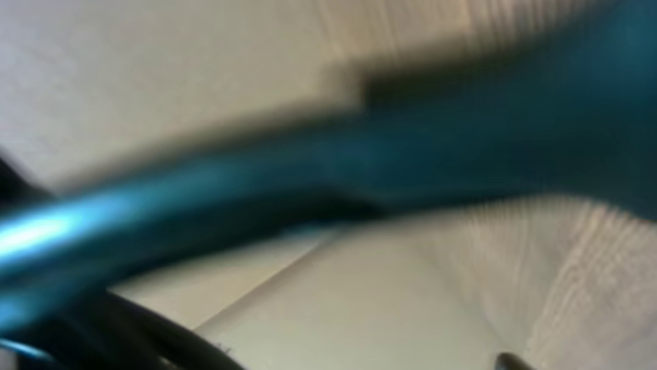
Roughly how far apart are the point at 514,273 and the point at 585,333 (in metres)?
0.10

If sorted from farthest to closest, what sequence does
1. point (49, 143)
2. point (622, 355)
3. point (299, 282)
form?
point (299, 282) > point (49, 143) > point (622, 355)

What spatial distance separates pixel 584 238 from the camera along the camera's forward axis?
1.081 feet

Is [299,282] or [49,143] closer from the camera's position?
[49,143]

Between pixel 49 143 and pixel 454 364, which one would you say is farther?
pixel 454 364

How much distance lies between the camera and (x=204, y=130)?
1.957 ft

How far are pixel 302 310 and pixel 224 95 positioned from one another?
1.752ft

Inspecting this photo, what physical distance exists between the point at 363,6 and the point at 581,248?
0.889 ft

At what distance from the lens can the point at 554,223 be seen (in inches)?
13.98

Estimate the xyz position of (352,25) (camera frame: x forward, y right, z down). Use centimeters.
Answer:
(48.0, 2.5, -15.8)

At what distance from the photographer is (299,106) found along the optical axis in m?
0.65

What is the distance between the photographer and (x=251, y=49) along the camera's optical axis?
55.4 cm

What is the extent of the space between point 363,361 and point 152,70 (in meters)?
0.63

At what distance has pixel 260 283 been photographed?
92.5cm

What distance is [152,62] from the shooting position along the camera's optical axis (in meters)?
0.50

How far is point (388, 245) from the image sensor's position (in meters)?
0.99

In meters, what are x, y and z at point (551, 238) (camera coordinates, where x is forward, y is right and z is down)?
(0.378, 0.183, 0.043)

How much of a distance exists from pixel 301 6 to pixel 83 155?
0.29m

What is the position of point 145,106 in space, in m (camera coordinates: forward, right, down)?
(0.534, -0.197, -0.084)

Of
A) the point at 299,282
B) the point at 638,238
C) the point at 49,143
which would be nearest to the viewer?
the point at 638,238

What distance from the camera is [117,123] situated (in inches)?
20.88

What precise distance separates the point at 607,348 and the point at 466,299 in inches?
18.36

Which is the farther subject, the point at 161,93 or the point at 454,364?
the point at 454,364
